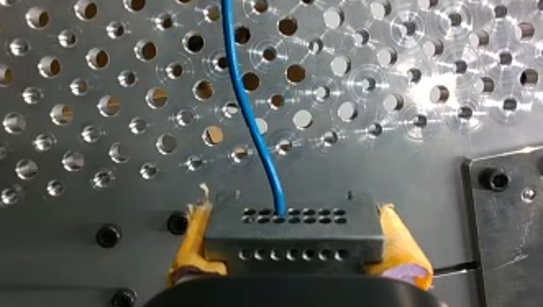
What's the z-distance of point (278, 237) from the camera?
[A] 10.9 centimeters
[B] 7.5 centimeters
A
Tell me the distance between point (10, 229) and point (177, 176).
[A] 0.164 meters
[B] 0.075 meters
B
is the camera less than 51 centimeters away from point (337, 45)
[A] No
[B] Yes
B
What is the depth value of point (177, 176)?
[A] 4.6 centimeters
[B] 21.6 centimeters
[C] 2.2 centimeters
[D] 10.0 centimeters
B
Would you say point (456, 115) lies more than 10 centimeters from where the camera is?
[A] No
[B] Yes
B
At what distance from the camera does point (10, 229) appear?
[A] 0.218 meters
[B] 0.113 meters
A
